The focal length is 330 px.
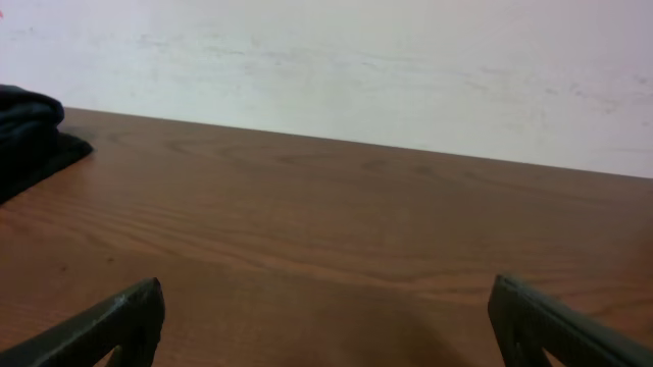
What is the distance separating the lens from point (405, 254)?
35.7 cm

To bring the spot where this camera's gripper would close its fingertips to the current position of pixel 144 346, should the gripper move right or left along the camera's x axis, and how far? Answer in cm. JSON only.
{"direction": "left", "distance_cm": 4.8}

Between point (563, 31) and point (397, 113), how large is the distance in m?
0.260

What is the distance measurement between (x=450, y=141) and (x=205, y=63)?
1.476 feet

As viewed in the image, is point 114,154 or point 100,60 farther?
point 100,60

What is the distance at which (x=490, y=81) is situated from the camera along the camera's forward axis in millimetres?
520

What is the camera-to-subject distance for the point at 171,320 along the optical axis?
0.271m

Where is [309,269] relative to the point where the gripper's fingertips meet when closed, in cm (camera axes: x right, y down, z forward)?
(-1.4, 5.3, 23.6)

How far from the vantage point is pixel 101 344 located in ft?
0.238

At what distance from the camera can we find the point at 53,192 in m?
0.413

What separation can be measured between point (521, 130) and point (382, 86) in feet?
0.806

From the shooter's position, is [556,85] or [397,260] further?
[556,85]

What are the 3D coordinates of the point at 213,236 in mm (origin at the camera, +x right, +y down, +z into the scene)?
(-121, 59, 363)

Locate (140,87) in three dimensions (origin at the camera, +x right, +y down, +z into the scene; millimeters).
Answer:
(-346, -179, 620)

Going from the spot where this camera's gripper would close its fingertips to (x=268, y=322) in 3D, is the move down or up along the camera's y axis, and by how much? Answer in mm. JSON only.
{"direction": "down", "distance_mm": 82}

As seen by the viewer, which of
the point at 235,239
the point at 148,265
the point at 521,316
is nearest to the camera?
the point at 521,316

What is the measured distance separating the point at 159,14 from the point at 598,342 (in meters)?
0.666

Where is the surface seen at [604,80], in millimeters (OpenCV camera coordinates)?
(424, -154, 495)

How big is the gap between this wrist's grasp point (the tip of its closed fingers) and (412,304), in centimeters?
23.5

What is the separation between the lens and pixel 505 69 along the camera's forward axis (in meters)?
0.509

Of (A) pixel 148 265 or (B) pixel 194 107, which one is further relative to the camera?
(B) pixel 194 107

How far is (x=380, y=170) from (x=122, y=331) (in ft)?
1.519

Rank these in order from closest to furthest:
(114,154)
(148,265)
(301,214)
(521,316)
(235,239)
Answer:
(521,316) < (148,265) < (235,239) < (301,214) < (114,154)

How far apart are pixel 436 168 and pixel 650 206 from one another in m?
0.307

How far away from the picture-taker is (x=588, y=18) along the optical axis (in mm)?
463

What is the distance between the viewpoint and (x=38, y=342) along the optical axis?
6.3 cm

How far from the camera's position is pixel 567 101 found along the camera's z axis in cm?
51.7
